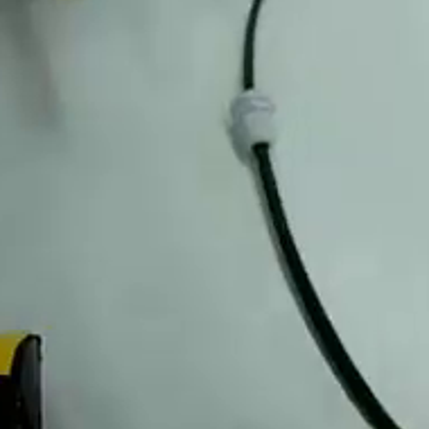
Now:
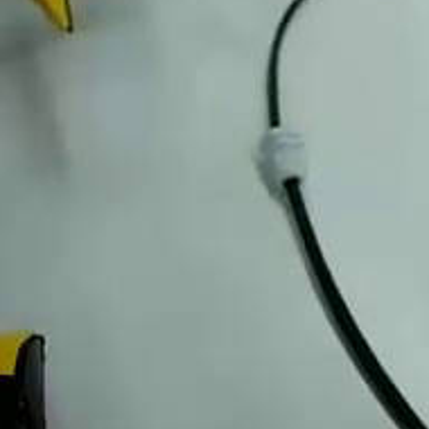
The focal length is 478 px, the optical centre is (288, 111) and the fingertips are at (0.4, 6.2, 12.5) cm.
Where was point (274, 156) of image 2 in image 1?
[245, 120]
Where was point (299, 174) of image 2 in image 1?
[268, 139]
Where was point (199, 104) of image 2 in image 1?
[179, 64]
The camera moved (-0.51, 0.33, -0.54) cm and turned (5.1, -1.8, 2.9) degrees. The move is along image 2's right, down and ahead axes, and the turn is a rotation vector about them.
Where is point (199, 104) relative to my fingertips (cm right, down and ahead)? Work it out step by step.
Same point in image 1: (179, 64)
Lens distortion: small
Without the rotation = (179, 64) rotated by (-5.1, 1.8, -2.9) degrees = (194, 112)
Disparity in y = 112 - 104 = 8 px, too small to triangulate
Depth by eye ~ 29.8 cm
Right of the camera = (x - centre x) * depth / focal length = (199 - 288) * 29.8 / 478 = -5.5 cm
Down from the camera = (y - centre y) * depth / focal length = (104 - 111) * 29.8 / 478 = -0.4 cm
Offset = (right, down, depth) - fingertips = (-5.5, -0.4, 29.8) - (0.4, 6.2, 12.5) = (-5.9, -6.6, 17.3) cm
Between the fingers? no
